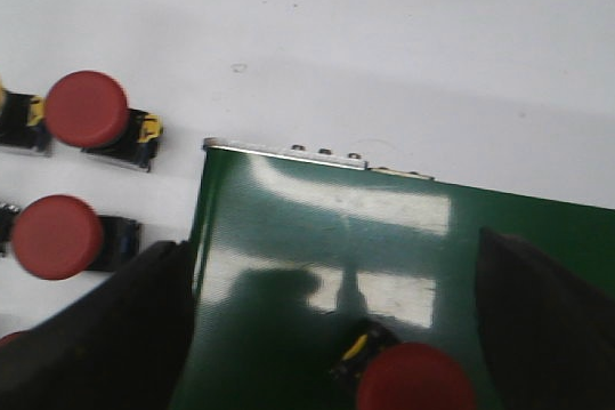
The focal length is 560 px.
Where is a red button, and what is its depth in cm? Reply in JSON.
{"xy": [58, 230], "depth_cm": 24.7}
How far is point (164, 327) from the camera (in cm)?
9.8
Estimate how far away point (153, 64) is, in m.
0.343
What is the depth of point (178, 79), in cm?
34.2
